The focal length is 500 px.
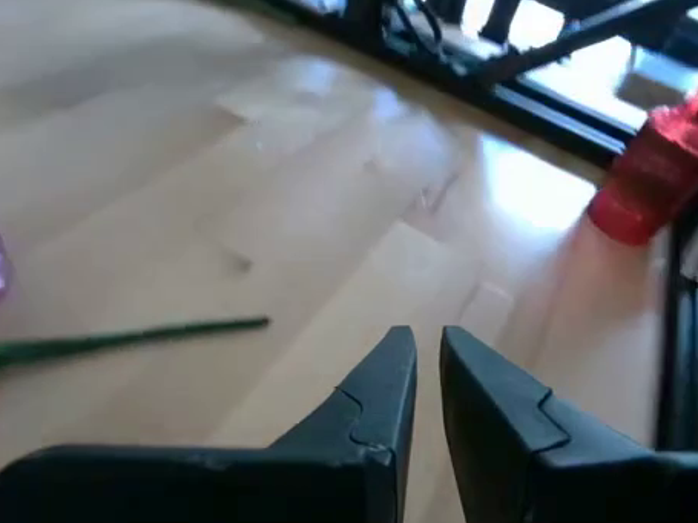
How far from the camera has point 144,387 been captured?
0.223 metres

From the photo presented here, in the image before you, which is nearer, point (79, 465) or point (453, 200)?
point (79, 465)

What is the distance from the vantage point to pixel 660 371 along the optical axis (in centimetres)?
29.5

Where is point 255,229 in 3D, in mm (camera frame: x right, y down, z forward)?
(-57, -20, 305)

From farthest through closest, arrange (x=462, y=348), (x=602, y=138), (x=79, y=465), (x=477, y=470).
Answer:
(x=602, y=138)
(x=462, y=348)
(x=477, y=470)
(x=79, y=465)

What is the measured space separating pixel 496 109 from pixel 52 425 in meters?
0.434

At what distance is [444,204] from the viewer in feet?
1.194

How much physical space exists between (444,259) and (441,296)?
0.033 metres

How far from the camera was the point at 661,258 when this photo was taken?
1.237ft

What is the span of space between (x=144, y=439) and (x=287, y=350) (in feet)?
0.247

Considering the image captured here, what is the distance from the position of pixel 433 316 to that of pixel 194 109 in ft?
0.785

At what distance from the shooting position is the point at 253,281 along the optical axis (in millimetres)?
277

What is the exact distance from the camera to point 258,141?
368 mm

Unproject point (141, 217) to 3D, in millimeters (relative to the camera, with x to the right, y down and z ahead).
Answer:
(-120, -26, 293)

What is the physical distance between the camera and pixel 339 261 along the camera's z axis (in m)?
0.301

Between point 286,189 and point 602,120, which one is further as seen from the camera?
point 602,120

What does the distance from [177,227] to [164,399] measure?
0.360 ft

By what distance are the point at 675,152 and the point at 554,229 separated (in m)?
0.095

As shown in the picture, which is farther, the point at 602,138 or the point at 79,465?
the point at 602,138

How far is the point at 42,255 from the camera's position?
259 millimetres

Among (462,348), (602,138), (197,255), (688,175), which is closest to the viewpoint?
(462,348)

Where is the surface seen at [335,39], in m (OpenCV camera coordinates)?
(-0.014, -0.233, 0.520)

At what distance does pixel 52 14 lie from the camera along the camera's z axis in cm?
43.2
